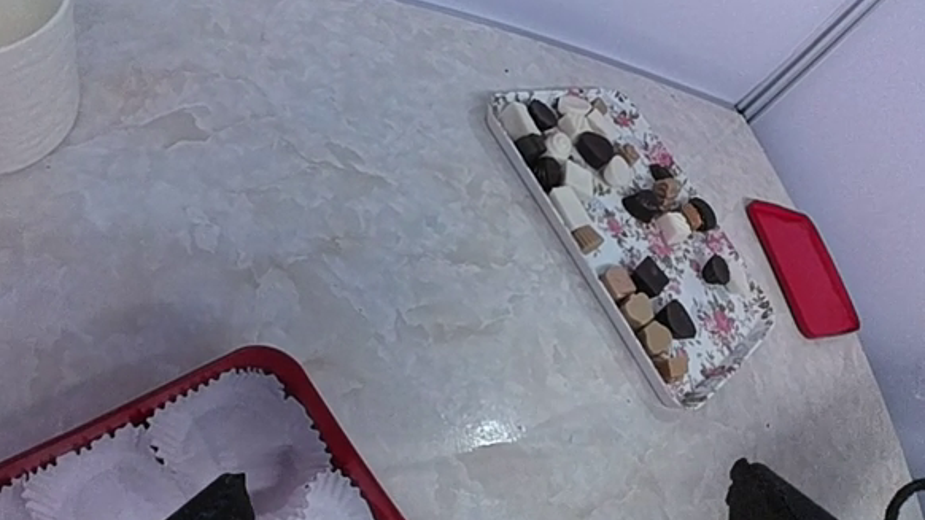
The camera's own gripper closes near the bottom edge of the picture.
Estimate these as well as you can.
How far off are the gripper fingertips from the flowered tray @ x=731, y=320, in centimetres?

45.0 cm

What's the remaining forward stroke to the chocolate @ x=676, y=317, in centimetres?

27.8 cm

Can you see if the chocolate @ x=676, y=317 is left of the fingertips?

no

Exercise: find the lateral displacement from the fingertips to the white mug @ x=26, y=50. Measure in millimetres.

left: 212 mm

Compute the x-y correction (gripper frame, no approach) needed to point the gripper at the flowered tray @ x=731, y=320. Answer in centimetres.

right: 22.9 cm, then down: 19.9 cm

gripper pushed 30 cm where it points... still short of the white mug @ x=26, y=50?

no

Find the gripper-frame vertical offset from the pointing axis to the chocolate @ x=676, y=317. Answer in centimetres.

down: 15.5 cm

